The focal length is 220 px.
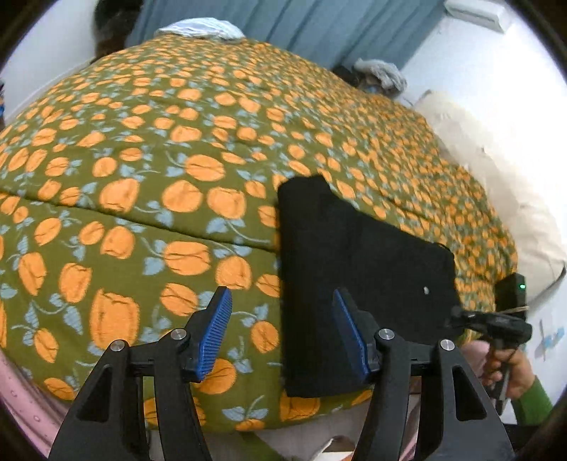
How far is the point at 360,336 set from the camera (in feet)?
0.245

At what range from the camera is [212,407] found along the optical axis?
131 mm

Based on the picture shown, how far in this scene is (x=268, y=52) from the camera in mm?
1017

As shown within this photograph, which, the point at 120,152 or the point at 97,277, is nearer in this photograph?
the point at 97,277

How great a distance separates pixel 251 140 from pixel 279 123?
0.105m

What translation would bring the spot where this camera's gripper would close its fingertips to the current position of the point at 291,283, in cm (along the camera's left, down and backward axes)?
(-1.1, 1.1, -7.3)

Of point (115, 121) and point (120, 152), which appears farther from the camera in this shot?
point (115, 121)

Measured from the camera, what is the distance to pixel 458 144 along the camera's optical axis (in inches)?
37.87

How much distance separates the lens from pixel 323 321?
0.586 feet

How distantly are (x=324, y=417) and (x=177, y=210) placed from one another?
0.277 meters

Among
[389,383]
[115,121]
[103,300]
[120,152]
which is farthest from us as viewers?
[115,121]

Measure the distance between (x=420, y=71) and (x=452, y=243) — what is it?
2211 mm

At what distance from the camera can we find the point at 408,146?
913mm

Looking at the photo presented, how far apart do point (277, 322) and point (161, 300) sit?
10.6cm

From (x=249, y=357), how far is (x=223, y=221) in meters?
0.142

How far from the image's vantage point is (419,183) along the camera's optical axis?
2.293 feet

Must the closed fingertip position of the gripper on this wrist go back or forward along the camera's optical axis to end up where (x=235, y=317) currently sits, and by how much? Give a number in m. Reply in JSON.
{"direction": "forward", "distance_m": 0.048}

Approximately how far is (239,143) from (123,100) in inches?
10.15

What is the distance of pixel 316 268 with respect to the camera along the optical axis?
0.210 meters

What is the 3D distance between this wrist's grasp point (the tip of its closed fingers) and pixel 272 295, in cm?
8.0

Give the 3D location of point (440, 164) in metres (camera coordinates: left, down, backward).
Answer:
(-0.807, -0.352, -0.850)

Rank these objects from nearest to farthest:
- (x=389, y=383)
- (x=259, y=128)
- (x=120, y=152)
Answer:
1. (x=389, y=383)
2. (x=120, y=152)
3. (x=259, y=128)

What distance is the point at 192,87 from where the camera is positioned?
355mm

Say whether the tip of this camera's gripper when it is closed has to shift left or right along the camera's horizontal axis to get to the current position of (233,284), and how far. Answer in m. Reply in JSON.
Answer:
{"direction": "left", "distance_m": 0.044}

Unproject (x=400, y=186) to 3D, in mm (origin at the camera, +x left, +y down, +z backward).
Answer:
(-358, -143, -572)

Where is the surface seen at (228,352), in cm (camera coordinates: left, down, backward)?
(4.4, 9.8, -15.9)
